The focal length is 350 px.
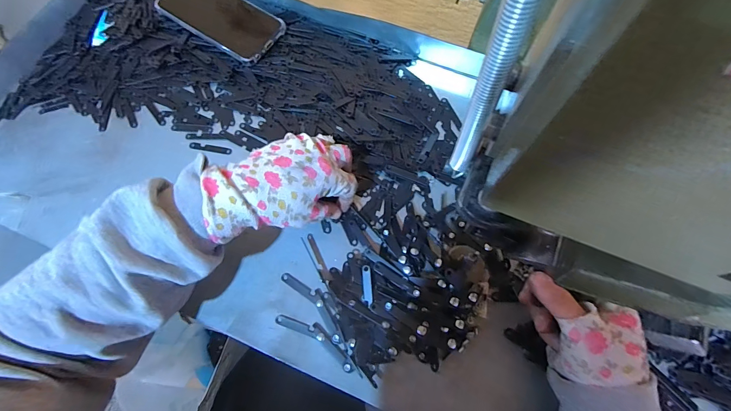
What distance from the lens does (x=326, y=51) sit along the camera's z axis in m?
0.454

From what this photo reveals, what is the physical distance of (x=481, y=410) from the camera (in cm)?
32.2

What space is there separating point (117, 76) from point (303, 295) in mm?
381

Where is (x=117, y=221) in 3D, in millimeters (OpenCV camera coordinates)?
(-184, 12, 259)

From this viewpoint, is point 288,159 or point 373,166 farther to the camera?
point 373,166

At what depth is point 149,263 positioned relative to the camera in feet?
0.856

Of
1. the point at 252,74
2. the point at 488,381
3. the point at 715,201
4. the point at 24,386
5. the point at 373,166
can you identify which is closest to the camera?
the point at 715,201

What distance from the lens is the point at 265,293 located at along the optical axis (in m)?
0.355

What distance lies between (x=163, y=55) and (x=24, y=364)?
377mm

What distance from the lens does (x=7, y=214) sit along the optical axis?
38.7 cm

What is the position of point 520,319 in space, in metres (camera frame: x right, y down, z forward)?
(0.152, 0.111, 0.342)

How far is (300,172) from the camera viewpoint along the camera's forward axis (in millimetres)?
300

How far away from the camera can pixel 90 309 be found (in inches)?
9.93

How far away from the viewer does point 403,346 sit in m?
0.334

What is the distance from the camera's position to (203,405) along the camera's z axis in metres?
0.448

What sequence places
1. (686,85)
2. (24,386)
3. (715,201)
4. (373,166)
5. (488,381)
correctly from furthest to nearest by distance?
1. (373,166)
2. (488,381)
3. (24,386)
4. (715,201)
5. (686,85)

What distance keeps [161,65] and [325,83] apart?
8.58 inches

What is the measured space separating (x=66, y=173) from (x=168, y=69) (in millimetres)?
174

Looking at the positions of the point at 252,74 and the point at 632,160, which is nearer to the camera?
the point at 632,160

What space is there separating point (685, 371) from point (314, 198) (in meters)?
0.375

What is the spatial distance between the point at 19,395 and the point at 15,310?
0.178 feet

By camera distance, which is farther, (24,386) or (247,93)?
(247,93)

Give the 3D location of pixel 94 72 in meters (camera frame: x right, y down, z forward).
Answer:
(-0.354, -0.174, 0.455)
